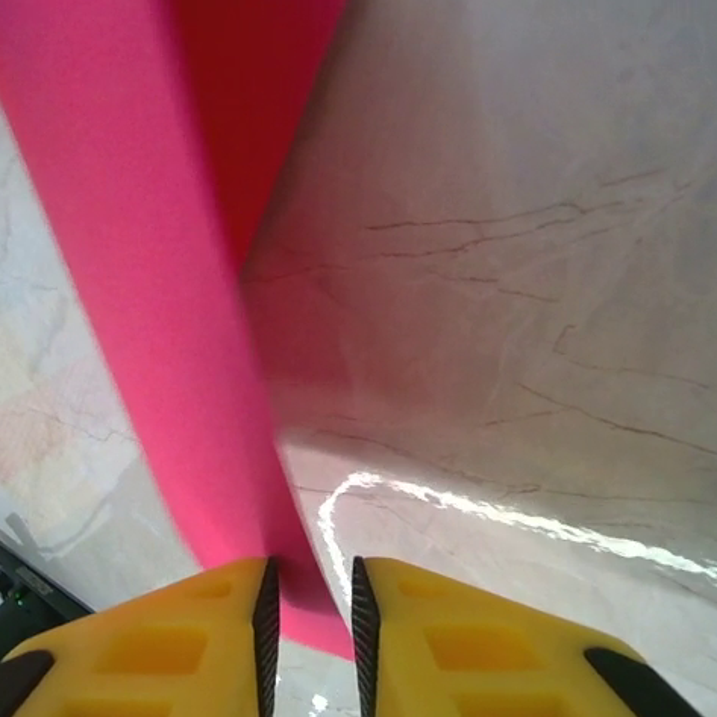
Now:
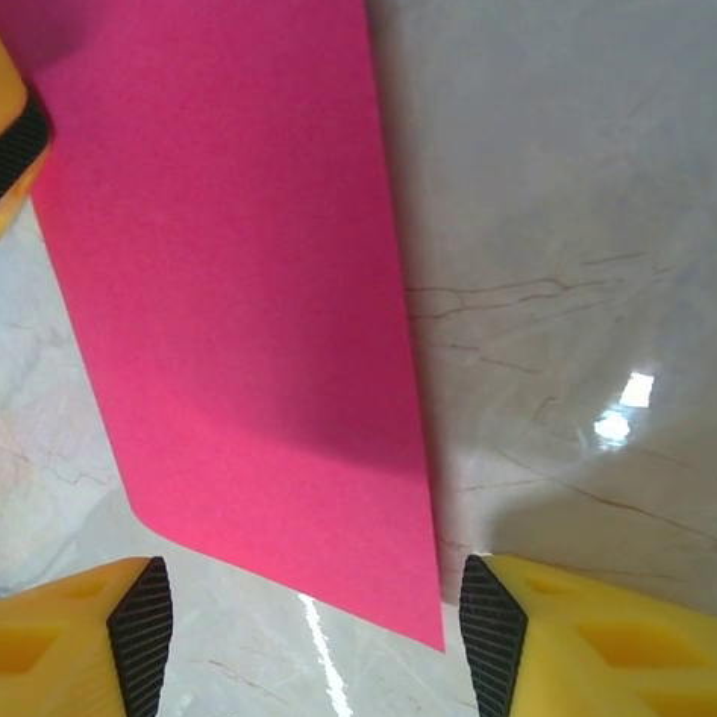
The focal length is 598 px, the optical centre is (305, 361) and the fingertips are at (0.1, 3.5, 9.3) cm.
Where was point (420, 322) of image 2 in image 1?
[437, 256]
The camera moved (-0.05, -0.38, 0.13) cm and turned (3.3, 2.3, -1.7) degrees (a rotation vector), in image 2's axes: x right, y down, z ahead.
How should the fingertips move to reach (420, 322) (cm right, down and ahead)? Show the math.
In image 1: (437, 256)
Lens distortion: small
With the camera's turn undone = (437, 256) rotated by (-3.3, -2.3, 1.7) degrees = (414, 295)
Shift in y = 295 - 322 = -27 px
Pixels from centre = 295 - 361 = -66 px
Depth = (focal length * move down - pixels from centre * move ahead) / shift = (598 * (-0.38) - (-66) * 0.13) / (-27) = (-227.24 - (-8.58)) / (-27) = -218.66 / (-27) = 8.1 cm
Right of the camera = (x - centre x) * depth / focal length = (420 - 305) * 8.1 / 598 = 1.6 cm
Down from the camera = (y - centre y) * depth / focal length = (322 - 361) * 8.1 / 598 = -0.5 cm
From the fingertips = (right, down, depth) - fingertips = (1.6, -0.5, 8.1) - (0.1, 3.5, 9.3) = (1.5, -4.0, -1.2) cm
Between the fingers? no
